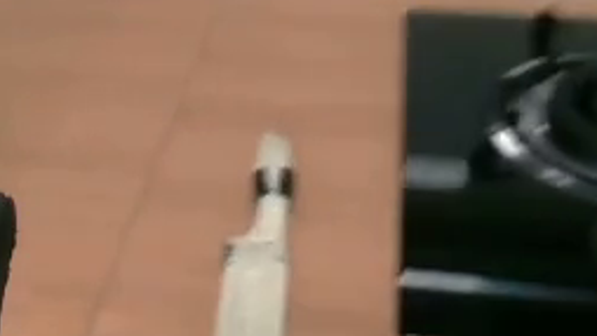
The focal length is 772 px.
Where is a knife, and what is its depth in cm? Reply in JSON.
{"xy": [252, 295], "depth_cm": 47.0}
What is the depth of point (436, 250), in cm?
51.0
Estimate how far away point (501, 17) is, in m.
0.717
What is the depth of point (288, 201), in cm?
53.8
